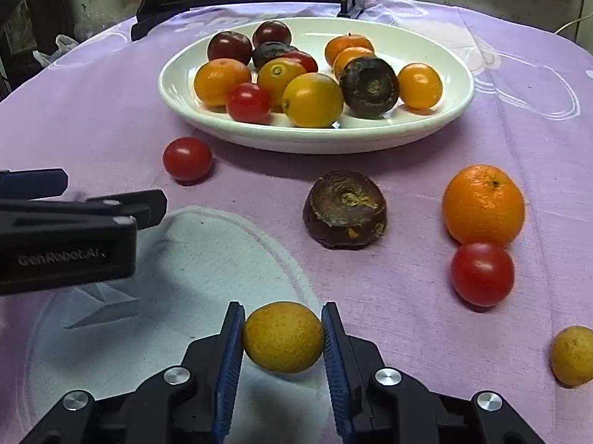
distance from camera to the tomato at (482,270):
5.0 inches.
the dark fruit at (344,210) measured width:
1.6 inches.
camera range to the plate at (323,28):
13.0 inches.
